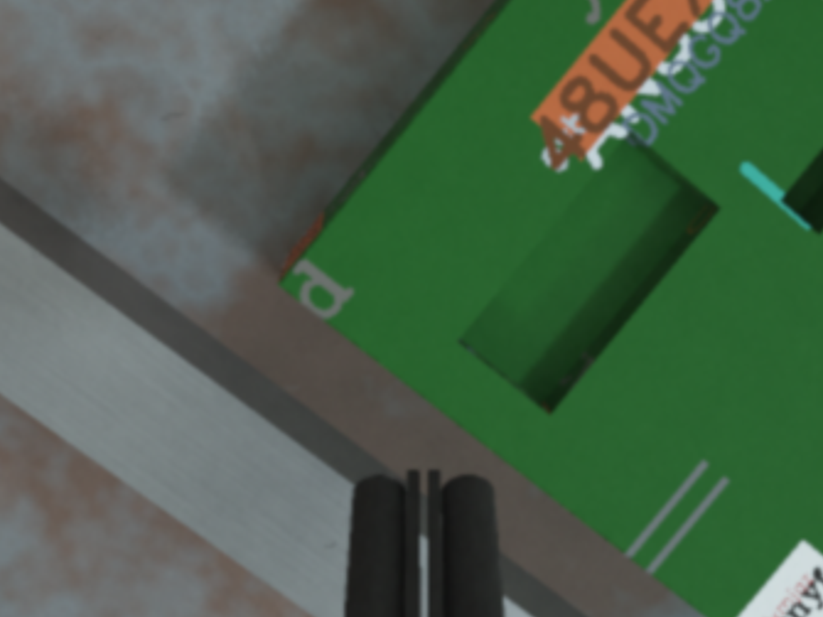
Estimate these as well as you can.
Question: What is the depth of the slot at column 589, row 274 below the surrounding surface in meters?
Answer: 0.007

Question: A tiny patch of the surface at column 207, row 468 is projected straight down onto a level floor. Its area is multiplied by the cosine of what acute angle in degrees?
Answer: 0

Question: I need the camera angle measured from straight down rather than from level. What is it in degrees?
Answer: 12

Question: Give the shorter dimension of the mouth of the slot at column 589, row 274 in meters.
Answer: 0.021

